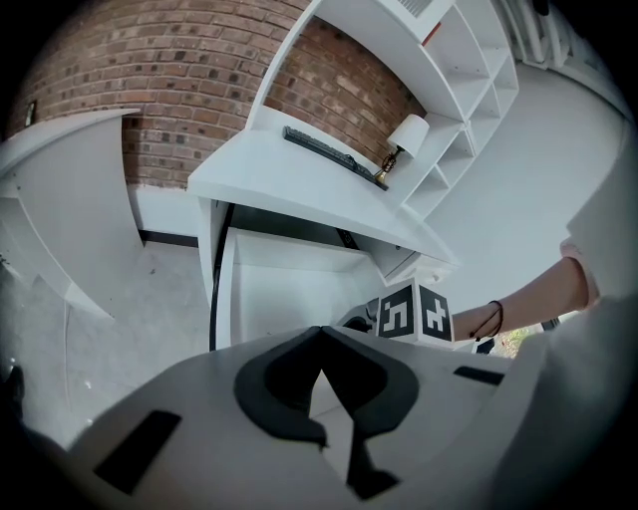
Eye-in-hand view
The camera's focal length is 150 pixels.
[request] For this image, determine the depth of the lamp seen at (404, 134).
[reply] The camera is separated from the lamp seen at (404, 134) by 50 cm.
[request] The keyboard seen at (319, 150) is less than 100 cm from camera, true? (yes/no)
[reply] Yes.
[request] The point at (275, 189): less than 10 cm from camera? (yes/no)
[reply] No.
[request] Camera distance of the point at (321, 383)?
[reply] The distance from the camera to the point at (321, 383) is 21 cm.
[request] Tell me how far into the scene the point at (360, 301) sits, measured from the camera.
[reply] From the viewpoint of this photo, the point at (360, 301) is 38 cm away.
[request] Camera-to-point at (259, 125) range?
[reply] In this image, the depth of the point at (259, 125) is roughly 42 cm.
